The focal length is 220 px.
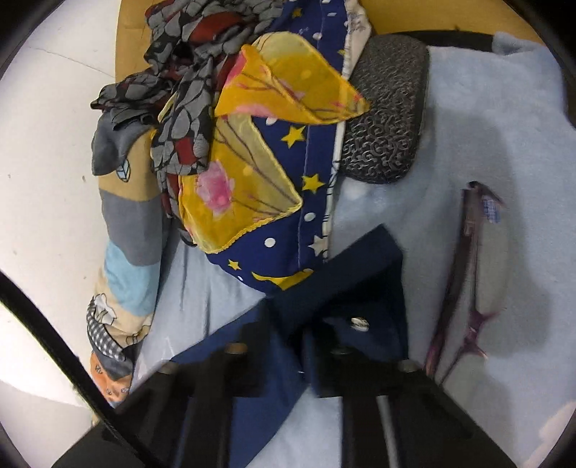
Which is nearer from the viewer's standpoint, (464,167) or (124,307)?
(464,167)

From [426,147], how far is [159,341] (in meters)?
0.44

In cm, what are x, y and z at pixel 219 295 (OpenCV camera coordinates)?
(-7.0, 5.1, 22.6)

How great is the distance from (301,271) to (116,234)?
0.36 metres

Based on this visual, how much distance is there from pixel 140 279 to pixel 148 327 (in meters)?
0.12

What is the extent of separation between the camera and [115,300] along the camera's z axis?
14.40 inches

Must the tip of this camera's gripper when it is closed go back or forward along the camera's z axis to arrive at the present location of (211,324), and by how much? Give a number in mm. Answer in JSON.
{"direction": "forward", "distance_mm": 93}

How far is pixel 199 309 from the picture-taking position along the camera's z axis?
9.71 inches

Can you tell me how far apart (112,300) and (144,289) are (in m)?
0.11

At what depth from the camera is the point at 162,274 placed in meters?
0.37

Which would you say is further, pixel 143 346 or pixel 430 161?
pixel 143 346

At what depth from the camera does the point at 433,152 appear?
103mm

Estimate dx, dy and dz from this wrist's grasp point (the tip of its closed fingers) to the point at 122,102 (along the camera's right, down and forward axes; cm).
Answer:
(-23.3, -24.5, 6.9)

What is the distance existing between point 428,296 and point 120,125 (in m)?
0.38

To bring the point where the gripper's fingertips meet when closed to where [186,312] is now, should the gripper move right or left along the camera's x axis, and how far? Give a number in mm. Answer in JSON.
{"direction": "left", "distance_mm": 134}

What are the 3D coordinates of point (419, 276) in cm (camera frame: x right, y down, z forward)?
(7.4, 1.6, 10.5)

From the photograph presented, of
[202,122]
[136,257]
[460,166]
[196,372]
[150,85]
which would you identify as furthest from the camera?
[136,257]

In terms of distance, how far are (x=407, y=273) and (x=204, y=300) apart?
0.713 ft

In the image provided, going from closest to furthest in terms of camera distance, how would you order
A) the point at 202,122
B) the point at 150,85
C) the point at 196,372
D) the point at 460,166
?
the point at 196,372 → the point at 460,166 → the point at 202,122 → the point at 150,85

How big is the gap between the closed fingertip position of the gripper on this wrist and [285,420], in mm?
96

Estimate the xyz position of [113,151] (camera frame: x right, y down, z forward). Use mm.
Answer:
(-240, -135, 217)

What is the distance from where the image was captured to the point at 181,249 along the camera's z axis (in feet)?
1.09

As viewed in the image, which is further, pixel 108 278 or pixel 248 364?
pixel 108 278

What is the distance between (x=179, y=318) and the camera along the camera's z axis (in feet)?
0.92

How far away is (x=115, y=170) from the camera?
238 millimetres

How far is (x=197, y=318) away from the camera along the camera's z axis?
0.805 ft

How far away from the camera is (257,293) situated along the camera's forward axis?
0.620 ft
